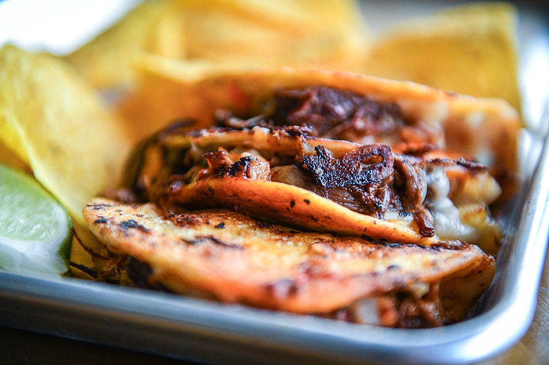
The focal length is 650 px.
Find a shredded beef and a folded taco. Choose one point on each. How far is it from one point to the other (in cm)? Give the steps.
Shredded beef: at (335, 112), depth ≈ 23.1 cm
Folded taco: at (310, 192), depth ≈ 19.1 cm
Offset across the image ≈ 3.0 cm
Depth offset = 23.1 − 19.1 = 4.0 cm
Straight-line distance = √(offset across the image² + depth offset²) = √(3.0² + 4.0²) = 5.0 cm
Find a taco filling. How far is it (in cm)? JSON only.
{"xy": [324, 171], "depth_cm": 20.0}
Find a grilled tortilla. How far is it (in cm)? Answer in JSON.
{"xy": [294, 264], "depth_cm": 18.0}
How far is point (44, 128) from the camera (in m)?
0.252
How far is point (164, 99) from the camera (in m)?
0.286
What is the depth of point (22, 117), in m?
0.247
